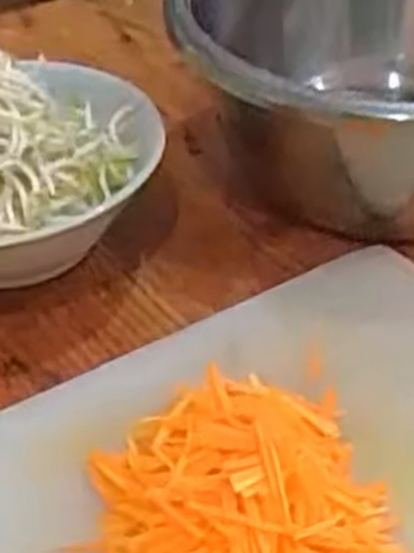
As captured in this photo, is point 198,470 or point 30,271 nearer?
point 198,470

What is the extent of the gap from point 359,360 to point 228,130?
20.2 cm

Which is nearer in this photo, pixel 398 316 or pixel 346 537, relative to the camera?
pixel 346 537

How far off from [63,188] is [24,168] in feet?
0.06

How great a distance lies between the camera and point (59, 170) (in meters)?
0.45

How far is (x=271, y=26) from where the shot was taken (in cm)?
62.2

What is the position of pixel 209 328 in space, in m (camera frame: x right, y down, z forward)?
(0.001, 0.023, 0.426)

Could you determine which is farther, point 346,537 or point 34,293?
point 34,293

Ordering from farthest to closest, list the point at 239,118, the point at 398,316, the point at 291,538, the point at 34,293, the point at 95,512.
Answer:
the point at 239,118
the point at 34,293
the point at 398,316
the point at 95,512
the point at 291,538

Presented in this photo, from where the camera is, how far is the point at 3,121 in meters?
0.44

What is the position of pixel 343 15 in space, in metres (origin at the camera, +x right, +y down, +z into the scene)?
(0.084, -0.160, 0.607)

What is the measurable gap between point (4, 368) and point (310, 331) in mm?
137

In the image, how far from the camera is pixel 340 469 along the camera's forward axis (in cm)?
35.6

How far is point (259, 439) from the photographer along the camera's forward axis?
335 millimetres

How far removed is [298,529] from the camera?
0.32 m

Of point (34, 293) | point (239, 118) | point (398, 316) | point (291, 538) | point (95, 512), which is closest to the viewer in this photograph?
point (291, 538)

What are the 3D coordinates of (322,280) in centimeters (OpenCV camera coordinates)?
(5.3, 0.2, 44.7)

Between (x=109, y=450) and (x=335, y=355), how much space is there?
10.4 centimetres

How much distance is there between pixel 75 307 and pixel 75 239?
44 mm

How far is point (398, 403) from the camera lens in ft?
1.28

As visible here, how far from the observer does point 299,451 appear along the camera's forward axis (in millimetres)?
339

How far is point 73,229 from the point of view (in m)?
0.42

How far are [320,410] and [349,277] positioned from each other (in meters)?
0.08
